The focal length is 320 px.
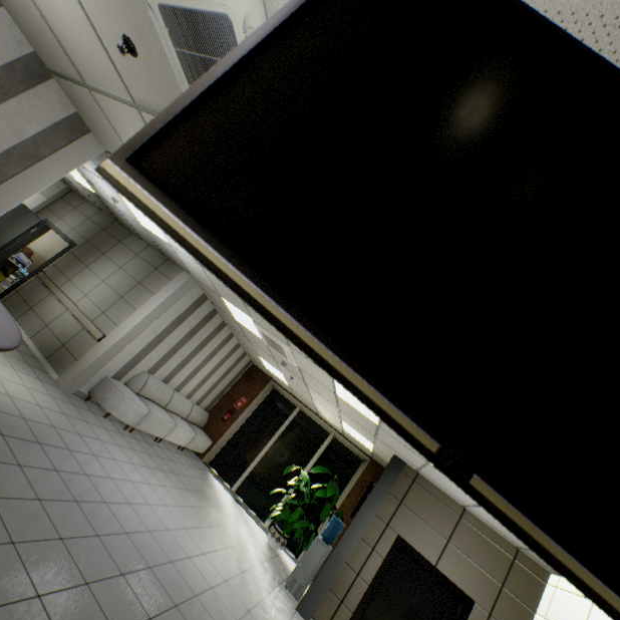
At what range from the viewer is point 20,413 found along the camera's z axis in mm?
4278

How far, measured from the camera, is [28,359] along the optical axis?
241 inches

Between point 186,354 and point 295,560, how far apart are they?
6062 millimetres

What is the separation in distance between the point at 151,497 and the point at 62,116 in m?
5.67

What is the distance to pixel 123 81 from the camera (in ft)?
9.66

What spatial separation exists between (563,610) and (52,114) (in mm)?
10066

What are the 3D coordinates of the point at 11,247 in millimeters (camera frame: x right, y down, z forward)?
(-8039, -1671, 8694)

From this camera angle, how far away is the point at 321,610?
5.68 m

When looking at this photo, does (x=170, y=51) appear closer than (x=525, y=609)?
Yes

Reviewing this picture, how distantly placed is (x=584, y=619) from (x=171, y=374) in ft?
28.9

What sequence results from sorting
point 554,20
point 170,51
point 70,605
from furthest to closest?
point 70,605 → point 170,51 → point 554,20

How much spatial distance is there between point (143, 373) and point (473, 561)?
25.2 ft

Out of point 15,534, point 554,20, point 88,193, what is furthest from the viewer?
point 88,193

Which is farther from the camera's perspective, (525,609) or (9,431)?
(525,609)

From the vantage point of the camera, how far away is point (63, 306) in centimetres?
729

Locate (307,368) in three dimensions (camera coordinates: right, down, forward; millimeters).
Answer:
(-49, 1189, 6421)

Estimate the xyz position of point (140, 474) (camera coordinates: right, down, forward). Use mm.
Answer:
(-2951, 2875, 5583)

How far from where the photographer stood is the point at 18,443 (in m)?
3.70

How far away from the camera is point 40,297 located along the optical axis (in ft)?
24.7

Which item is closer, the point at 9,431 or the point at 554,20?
the point at 554,20

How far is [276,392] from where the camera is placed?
10.9m

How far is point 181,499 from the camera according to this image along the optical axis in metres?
6.00

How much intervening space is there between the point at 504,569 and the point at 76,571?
6.63 m
